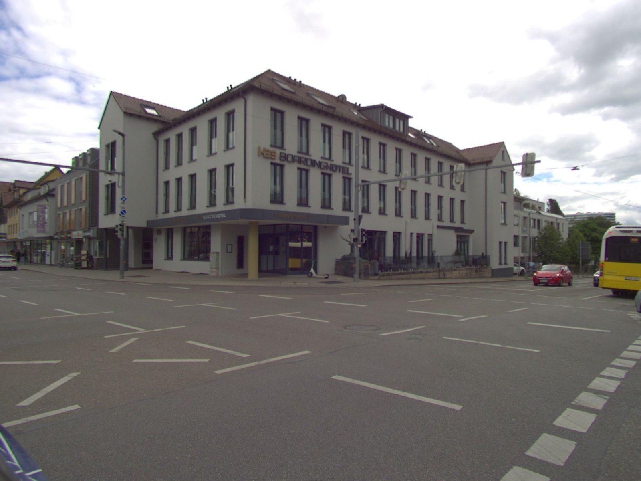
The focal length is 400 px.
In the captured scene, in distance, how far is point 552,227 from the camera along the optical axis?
58.8 m

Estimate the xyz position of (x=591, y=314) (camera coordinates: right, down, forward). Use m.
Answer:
(7.70, 2.05, 11.42)

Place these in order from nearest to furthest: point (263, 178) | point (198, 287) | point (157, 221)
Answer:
point (198, 287)
point (263, 178)
point (157, 221)

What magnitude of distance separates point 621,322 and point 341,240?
1901cm

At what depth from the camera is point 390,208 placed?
105ft

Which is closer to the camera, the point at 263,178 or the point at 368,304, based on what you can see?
the point at 368,304

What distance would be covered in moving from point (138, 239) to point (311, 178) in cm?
1808

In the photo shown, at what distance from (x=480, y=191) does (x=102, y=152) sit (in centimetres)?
3547

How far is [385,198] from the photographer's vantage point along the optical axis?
31.7 meters

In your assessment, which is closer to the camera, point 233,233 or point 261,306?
point 261,306

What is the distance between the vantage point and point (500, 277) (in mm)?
41298

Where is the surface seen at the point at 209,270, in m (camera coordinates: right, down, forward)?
(-7.08, 1.88, 25.47)

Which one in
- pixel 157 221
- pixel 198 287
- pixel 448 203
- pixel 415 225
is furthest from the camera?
pixel 448 203

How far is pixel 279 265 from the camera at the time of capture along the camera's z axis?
92.1 ft

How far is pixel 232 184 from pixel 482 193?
91.0ft

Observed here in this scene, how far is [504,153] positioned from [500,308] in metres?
34.6

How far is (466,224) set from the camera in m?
41.4

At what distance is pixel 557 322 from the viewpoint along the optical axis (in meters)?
9.57

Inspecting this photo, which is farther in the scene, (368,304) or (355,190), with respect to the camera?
(355,190)

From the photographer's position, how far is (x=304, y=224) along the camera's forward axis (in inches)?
924

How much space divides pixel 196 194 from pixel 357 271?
11953mm

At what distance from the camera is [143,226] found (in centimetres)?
3044

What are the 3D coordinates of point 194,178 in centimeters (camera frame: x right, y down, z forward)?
(-864, -415, 2732)
